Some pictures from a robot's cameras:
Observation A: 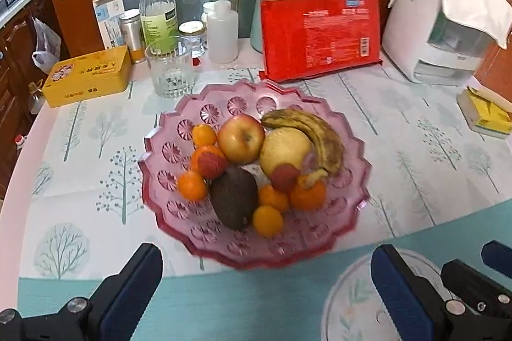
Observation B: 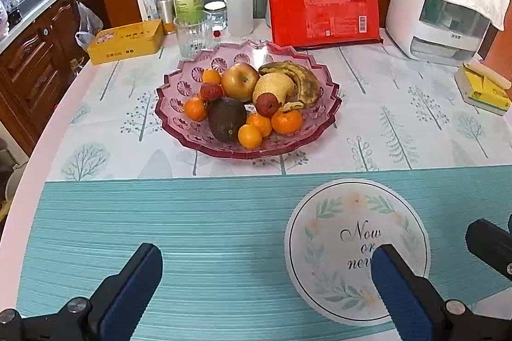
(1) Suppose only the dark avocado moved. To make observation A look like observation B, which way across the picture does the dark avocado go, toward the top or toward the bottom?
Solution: toward the top
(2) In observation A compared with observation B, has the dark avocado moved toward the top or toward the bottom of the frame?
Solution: toward the bottom
